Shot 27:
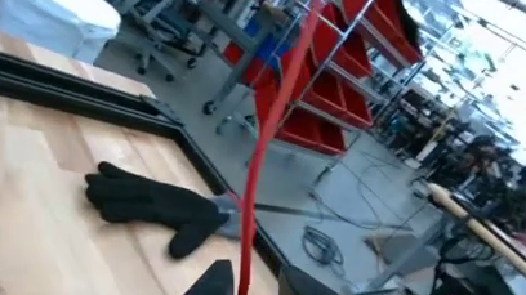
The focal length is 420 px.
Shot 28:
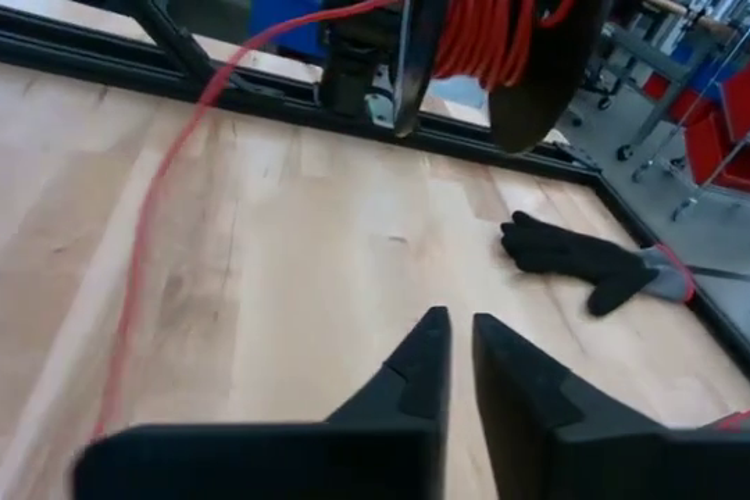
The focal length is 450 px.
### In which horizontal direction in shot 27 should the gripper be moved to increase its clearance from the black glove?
right

